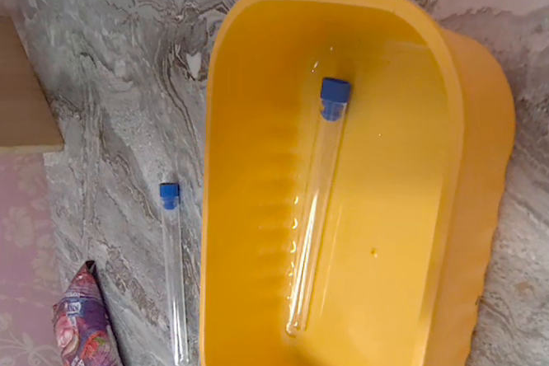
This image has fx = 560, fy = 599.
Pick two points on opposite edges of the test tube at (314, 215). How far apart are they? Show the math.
True size: about 15.8 cm
Edges: (294, 334), (337, 79)
Size in the image = sqrt((337 - 294)^2 + (334 - 79)^2) = 259 px
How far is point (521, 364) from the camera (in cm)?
26.7
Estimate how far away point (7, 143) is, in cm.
60.9
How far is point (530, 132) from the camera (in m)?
0.245
